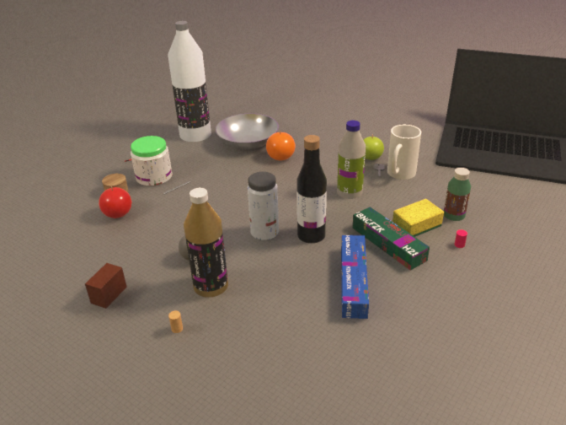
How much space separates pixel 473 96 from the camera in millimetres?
1550

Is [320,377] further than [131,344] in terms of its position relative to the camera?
No

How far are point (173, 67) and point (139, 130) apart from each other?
0.258 metres

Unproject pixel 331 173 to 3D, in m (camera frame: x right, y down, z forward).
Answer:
(0.121, -0.097, 1.420)

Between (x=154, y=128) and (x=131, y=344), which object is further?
(x=154, y=128)

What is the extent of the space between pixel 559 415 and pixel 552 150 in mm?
812

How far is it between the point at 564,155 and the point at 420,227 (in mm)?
517

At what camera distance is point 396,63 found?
1998 millimetres

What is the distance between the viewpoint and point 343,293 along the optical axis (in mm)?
1020

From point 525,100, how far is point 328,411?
3.451ft

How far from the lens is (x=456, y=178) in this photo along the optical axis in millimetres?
1199

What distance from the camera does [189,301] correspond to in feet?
3.497

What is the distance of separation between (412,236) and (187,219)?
453 millimetres

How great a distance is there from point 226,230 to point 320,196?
236mm

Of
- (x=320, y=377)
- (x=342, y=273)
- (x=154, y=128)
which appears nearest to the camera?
(x=320, y=377)

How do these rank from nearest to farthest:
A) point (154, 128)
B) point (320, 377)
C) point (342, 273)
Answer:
point (320, 377), point (342, 273), point (154, 128)

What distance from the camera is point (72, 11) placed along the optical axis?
8.547ft

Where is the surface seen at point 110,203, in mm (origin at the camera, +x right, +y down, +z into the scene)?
(-374, -19, 1245)

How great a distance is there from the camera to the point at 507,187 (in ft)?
4.422

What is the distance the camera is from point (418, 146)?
1.349 m

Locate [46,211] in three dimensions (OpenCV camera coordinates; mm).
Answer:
(-543, -3, 1317)

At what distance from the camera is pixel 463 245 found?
116.9 centimetres
